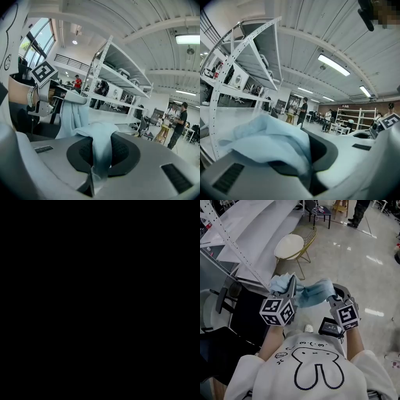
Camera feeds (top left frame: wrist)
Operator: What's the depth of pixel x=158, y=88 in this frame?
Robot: About 3.229 metres.
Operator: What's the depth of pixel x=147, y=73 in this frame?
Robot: About 2.137 metres.
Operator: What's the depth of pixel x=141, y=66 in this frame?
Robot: About 2.081 metres.
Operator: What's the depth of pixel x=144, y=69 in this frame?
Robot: About 1.886 metres.
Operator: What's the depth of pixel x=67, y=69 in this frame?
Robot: About 5.524 metres.
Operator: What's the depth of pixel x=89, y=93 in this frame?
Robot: About 0.710 metres.
